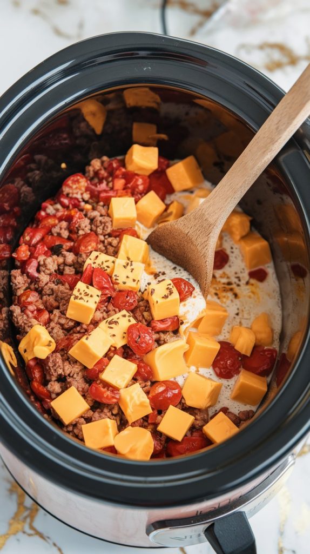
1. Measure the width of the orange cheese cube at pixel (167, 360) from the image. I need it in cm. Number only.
2.7
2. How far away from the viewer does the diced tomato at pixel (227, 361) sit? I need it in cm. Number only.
76.9
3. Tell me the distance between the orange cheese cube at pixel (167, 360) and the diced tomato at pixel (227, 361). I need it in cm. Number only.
5.8
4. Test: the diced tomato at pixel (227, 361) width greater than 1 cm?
Yes
